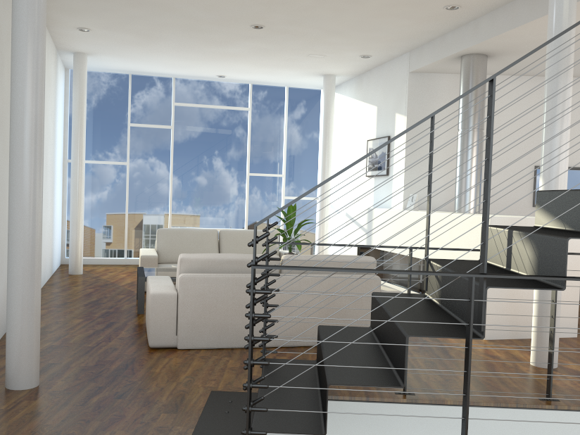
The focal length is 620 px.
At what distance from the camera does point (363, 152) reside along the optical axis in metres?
7.26

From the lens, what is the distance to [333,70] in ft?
23.7

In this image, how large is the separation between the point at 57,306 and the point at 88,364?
5.80 ft

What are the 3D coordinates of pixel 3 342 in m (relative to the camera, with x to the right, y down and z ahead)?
(-1.71, 0.75, 3.69)

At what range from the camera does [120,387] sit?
2.93m

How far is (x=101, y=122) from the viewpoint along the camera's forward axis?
7.79 meters

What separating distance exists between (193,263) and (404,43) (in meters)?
3.32

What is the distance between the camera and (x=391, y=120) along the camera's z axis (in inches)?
258

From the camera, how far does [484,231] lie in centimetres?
200

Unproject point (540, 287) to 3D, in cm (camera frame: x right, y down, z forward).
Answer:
(80, 22, 201)

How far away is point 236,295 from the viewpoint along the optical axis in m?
3.75

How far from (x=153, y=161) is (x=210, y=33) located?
105 inches

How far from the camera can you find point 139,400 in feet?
9.07

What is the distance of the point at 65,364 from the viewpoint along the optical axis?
3271 millimetres

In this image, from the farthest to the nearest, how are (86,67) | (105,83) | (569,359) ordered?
(105,83) → (86,67) → (569,359)

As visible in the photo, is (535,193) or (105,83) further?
(105,83)

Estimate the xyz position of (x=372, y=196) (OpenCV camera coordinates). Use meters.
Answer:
(0.92, -0.24, 6.99)

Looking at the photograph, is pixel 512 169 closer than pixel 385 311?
No

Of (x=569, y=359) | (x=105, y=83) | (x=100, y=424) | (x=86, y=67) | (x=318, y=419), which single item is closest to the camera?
(x=318, y=419)

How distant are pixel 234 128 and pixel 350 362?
20.6 feet

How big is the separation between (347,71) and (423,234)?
2804 millimetres

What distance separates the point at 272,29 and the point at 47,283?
10.7 ft

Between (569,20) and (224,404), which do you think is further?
(569,20)
